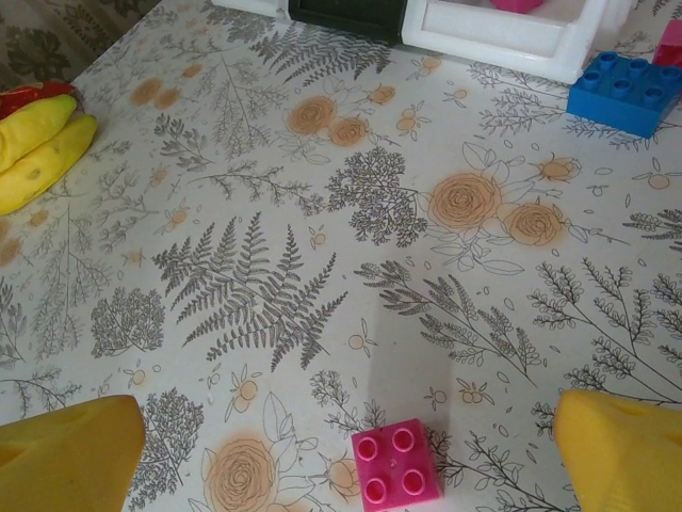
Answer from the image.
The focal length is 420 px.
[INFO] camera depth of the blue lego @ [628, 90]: 0.218m
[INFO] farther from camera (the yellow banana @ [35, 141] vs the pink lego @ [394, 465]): The yellow banana
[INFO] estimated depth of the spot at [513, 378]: 0.193m
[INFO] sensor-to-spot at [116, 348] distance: 0.278m
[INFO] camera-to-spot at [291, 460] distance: 0.207m
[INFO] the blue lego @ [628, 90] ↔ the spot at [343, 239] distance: 0.175m
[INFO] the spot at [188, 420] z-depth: 0.236m
